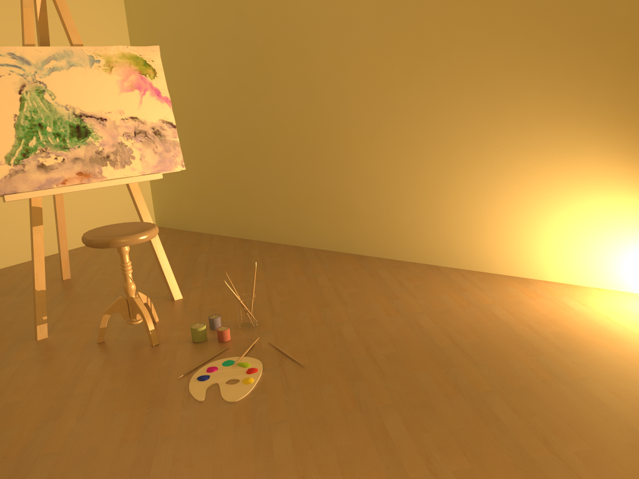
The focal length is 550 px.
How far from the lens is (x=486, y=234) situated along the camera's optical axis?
3.31 meters

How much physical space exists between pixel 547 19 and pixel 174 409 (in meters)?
2.58

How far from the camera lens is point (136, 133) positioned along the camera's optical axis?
307cm

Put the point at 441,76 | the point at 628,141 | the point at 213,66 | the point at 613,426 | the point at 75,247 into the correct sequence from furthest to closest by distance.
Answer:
the point at 75,247 → the point at 213,66 → the point at 441,76 → the point at 628,141 → the point at 613,426

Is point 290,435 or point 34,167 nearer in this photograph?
point 290,435

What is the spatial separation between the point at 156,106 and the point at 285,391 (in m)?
1.85

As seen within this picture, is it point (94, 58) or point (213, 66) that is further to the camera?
point (213, 66)

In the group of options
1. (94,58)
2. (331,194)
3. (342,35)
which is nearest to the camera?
(94,58)

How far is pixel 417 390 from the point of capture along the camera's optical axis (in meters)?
2.11

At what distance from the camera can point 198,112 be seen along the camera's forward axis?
14.9 feet

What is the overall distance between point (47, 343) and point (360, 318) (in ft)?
5.16

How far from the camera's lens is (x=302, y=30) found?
3.74m

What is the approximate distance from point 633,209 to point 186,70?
133 inches

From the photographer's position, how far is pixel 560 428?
1.83 metres

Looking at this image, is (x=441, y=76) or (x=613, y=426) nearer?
(x=613, y=426)

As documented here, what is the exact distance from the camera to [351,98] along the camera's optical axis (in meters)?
3.64

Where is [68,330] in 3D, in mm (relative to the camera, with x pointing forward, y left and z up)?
(2909, 1320, -477)

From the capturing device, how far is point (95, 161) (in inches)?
116

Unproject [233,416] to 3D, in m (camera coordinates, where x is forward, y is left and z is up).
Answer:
(2.02, 0.31, -0.65)

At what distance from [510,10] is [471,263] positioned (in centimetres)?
145

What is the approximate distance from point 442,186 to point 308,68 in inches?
48.8

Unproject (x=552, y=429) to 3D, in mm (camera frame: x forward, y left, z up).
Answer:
(1824, -768, -626)

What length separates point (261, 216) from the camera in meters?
4.39
